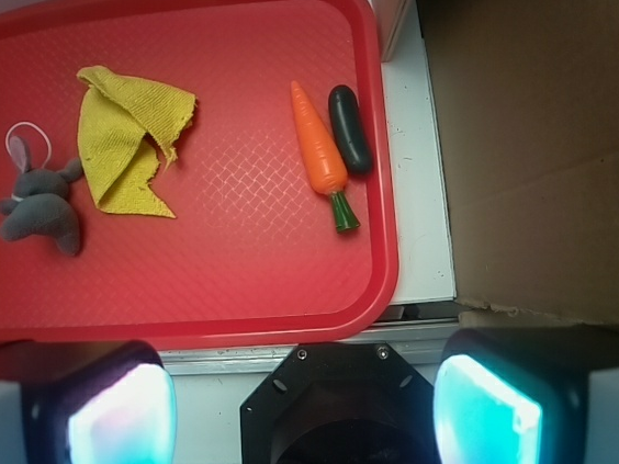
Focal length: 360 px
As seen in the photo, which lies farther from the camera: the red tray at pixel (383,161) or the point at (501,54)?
the red tray at pixel (383,161)
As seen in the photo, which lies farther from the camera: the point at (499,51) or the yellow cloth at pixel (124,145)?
the yellow cloth at pixel (124,145)
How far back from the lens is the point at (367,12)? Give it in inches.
approx. 11.7 inches
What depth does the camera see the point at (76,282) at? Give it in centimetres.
approx. 27.8 centimetres
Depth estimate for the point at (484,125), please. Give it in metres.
approx. 0.232 metres
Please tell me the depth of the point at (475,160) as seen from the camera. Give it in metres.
approx. 0.248 metres
